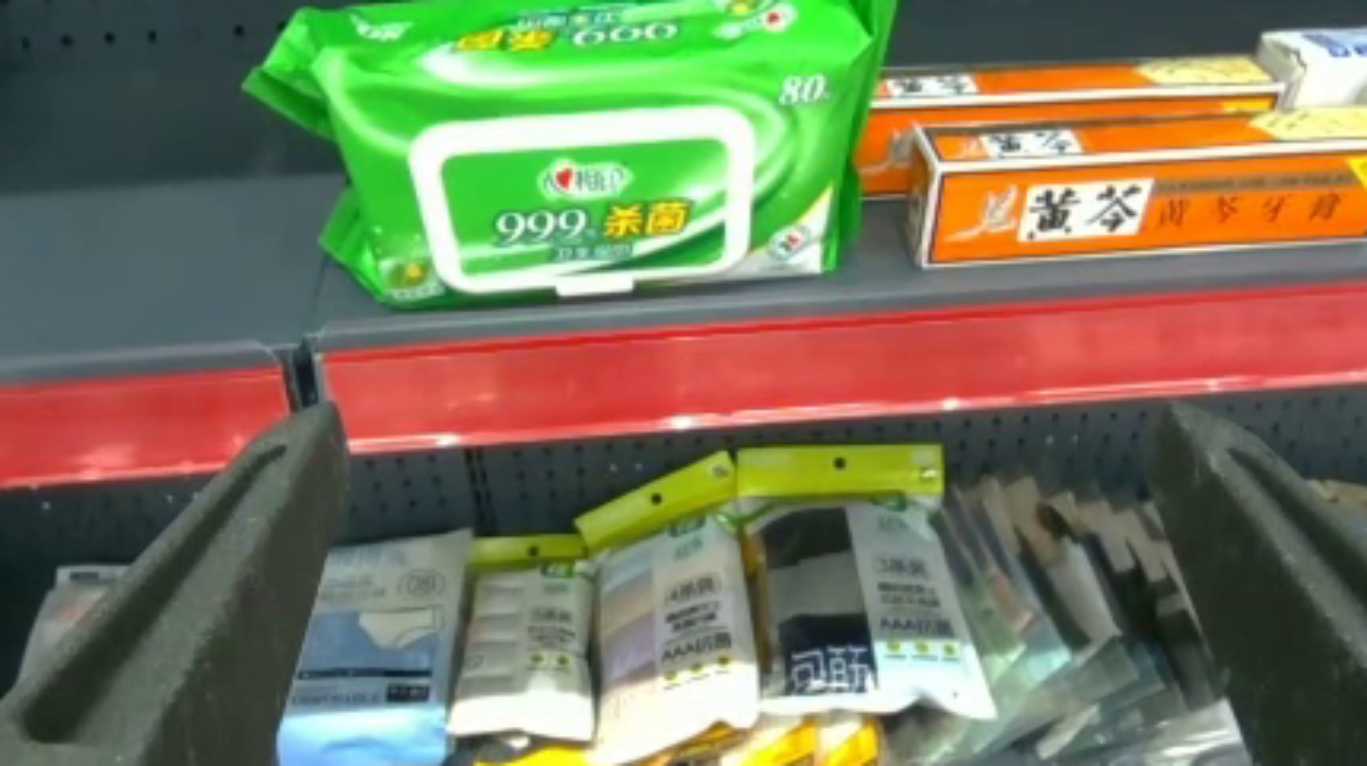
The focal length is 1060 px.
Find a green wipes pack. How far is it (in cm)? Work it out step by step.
Location: (589, 131)
Endpoints: (343, 164), (865, 110)
Apparent size = sqrt((865 - 343)^2 + (164 - 110)^2) = 525 px
Real size: about 17.5 cm
Distance = focal length * real size / apparent size = 1060 * 17.5 / 525 = 35.3 cm
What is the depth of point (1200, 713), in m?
0.715
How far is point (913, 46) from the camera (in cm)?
59.1
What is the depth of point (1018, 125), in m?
0.411
